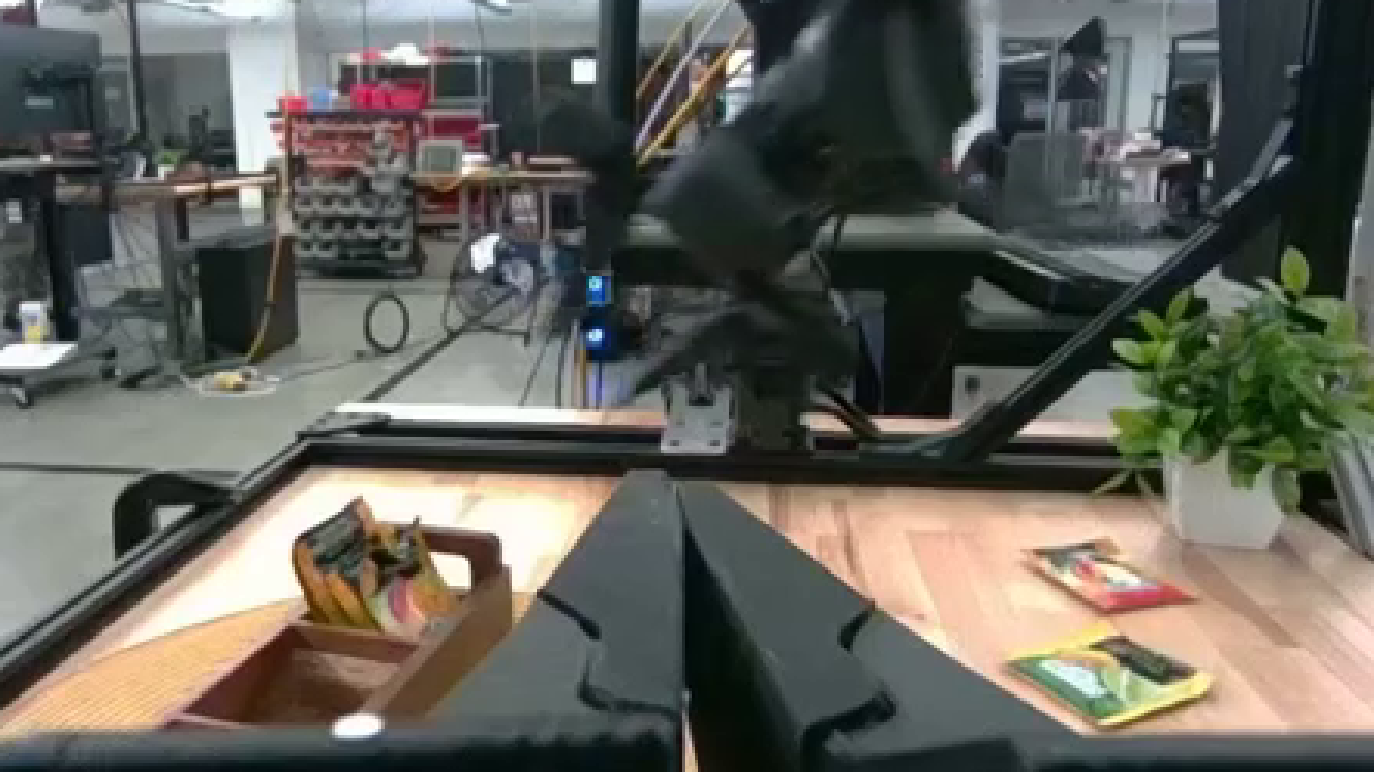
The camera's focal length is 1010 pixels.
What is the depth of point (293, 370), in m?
3.75
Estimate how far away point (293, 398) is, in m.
3.43
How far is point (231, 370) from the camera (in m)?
3.79
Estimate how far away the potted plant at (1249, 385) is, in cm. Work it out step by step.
Physical size ≈ 13.4 cm
Edges: (1165, 465), (1338, 301)
Size in the image = √((1338 - 1165)² + (465 - 301)²) = 238 px
Distance = focal length · physical size / size in the image = 1010 · 13.4 / 238 = 56.9 cm
